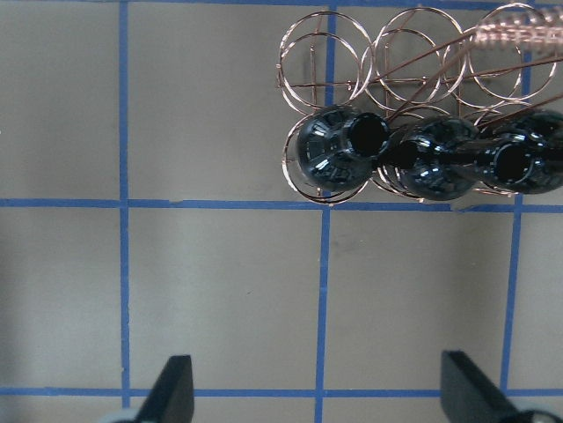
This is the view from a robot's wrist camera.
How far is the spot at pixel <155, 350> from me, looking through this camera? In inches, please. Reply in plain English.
The camera sees the spot at pixel <155, 350> at a depth of 19.8 in.
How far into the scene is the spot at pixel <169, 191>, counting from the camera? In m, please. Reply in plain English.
In this image, the depth of the spot at pixel <169, 191> is roughly 0.485 m.
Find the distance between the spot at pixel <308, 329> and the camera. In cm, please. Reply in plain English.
From the viewpoint of this photo, the spot at pixel <308, 329> is 50.5 cm away.
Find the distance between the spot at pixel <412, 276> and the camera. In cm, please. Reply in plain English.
Relative to the camera, the spot at pixel <412, 276> sits at a depth of 50.2 cm.
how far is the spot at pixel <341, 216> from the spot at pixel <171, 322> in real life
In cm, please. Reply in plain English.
Measured in 3D, the distance from the spot at pixel <171, 322> to the spot at pixel <341, 216> is 24.6 cm.
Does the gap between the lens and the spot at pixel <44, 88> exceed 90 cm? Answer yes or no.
no
